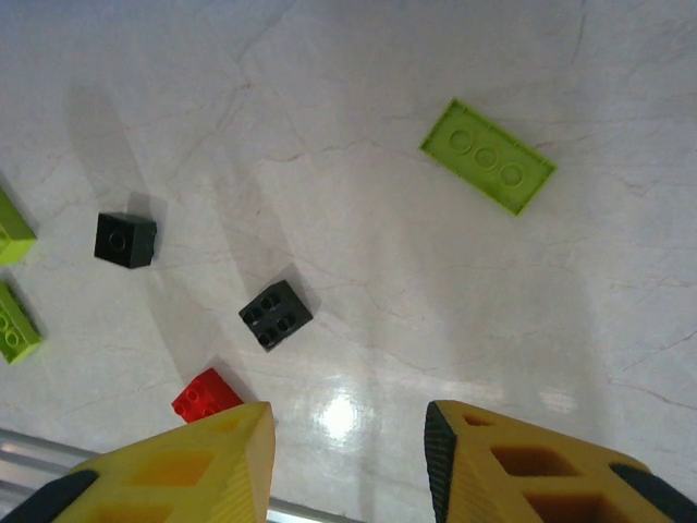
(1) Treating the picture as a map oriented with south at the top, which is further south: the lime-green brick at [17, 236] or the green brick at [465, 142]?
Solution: the green brick
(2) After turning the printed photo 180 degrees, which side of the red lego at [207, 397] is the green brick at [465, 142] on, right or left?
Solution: left
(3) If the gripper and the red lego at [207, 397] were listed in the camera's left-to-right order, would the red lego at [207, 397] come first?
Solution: yes
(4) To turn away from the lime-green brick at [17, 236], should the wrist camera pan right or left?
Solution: right
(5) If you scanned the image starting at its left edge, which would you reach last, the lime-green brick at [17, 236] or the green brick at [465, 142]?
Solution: the green brick
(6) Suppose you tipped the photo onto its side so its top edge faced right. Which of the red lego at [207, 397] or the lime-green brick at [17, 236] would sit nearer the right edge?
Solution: the lime-green brick
